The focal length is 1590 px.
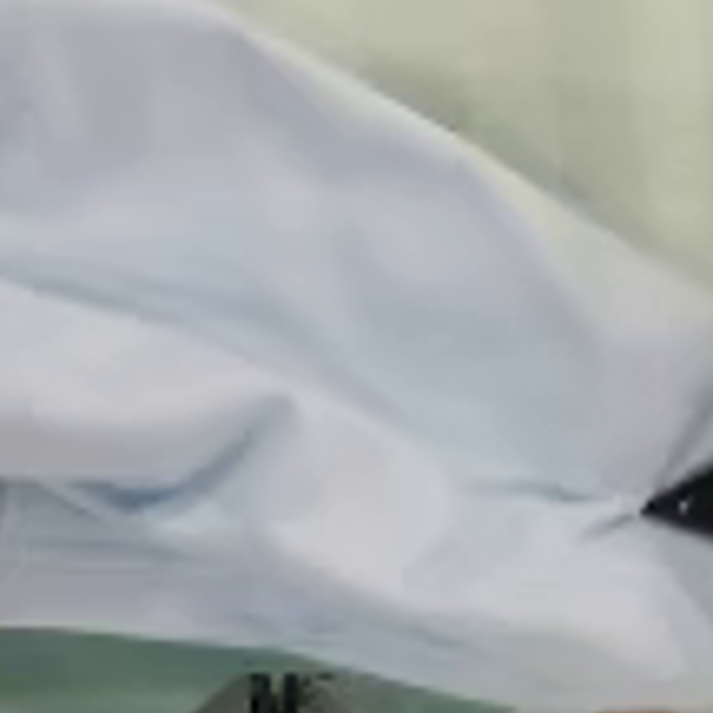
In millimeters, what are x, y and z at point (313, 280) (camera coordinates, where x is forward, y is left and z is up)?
(425, 11, 20)

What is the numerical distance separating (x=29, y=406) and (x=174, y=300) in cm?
5.3

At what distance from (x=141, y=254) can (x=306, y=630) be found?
0.359 ft

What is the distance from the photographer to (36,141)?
395mm

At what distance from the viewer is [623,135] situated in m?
0.562

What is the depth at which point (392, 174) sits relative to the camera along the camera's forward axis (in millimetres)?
434

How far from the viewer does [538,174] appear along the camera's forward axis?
532mm

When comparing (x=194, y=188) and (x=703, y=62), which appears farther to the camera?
(x=703, y=62)

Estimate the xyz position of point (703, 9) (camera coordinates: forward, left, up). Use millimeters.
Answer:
(600, -127, 127)

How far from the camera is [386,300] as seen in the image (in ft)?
1.424

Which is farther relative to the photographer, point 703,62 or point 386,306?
point 703,62

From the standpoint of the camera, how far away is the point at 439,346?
0.441m

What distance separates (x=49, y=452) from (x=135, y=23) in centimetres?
11.1

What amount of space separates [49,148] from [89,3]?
0.122 feet

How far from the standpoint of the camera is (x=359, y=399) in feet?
1.409

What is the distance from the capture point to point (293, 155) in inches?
16.68

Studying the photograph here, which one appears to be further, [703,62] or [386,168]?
[703,62]

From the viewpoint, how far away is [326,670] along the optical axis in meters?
0.442

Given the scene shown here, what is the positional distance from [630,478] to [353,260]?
0.108 m

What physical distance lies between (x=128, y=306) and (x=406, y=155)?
9.0 cm

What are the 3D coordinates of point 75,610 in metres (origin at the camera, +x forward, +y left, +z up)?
(0.395, 0.071, -0.064)
